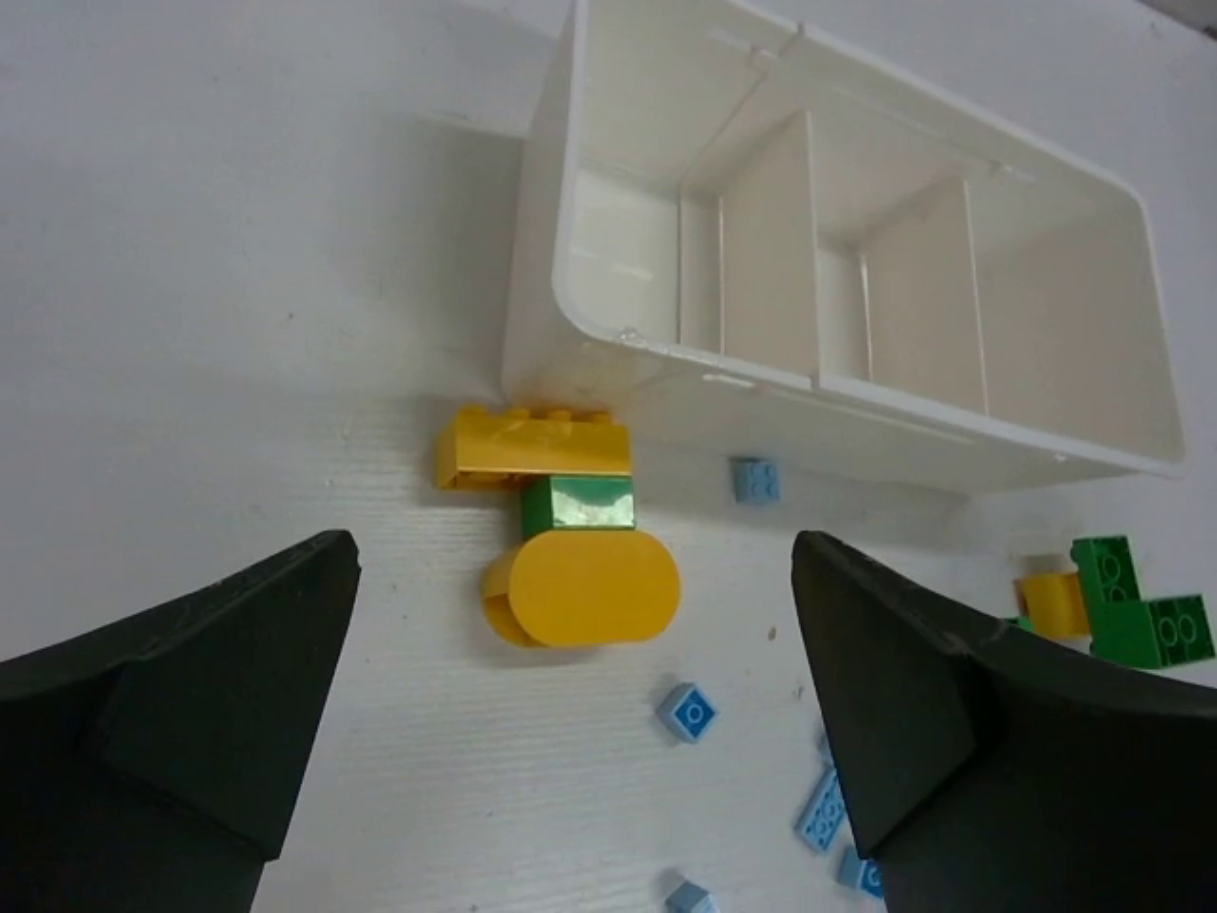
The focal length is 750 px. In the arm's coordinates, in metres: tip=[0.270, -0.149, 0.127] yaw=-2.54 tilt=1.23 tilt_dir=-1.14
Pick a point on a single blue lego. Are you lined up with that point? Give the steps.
Single blue lego: pixel (757, 480)
Where the gripper would land if lowered straight down: (448, 613)
Offset right in the picture: about 0.126 m
Offset up in the picture: about 0.059 m
Picture right, in the arm's axes = (cos(yaw), sin(yaw)) = (cos(-2.54), sin(-2.54)) = (-0.824, -0.566)
Picture up, in the arm's axes = (-sin(yaw), cos(yaw)) = (0.566, -0.824)
Move = offset right * picture right + offset up * picture up = 0.126 * (-0.824, -0.566) + 0.059 * (0.566, -0.824) = (-0.070, -0.120) m
Goal = tip + move = (0.270, -0.149) + (-0.070, -0.120) = (0.200, -0.269) m
Length of the move = sqrt((-0.070)^2 + (-0.120)^2) = 0.139 m
Lined up (within 0.02 m)? 0.139 >= 0.02, so no
